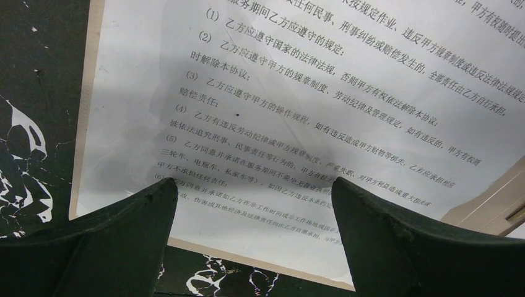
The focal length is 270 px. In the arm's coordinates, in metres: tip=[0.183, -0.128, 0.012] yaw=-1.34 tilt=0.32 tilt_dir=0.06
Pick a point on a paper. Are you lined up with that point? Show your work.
Paper: pixel (265, 97)
Spot straight below the gripper: (253, 181)
Gap right in the image ≈ 0.006 m
Gap up in the image ≈ 0.050 m
Image right, in the arm's axes = (cos(yaw), sin(yaw)) = (cos(-1.34), sin(-1.34)) = (0.229, -0.973)
Image up, in the arm's axes = (-sin(yaw), cos(yaw)) = (0.973, 0.229)
Move = gap right × image right + gap up × image up = 0.006 × (0.229, -0.973) + 0.050 × (0.973, 0.229) = (0.050, 0.006) m
Target = tip + move = (0.183, -0.128) + (0.050, 0.006) = (0.233, -0.122) m
Distance to move = √(0.050² + 0.006²) = 0.050 m
Lined up (within 0.02 m)? 0.050 ≥ 0.02, so no
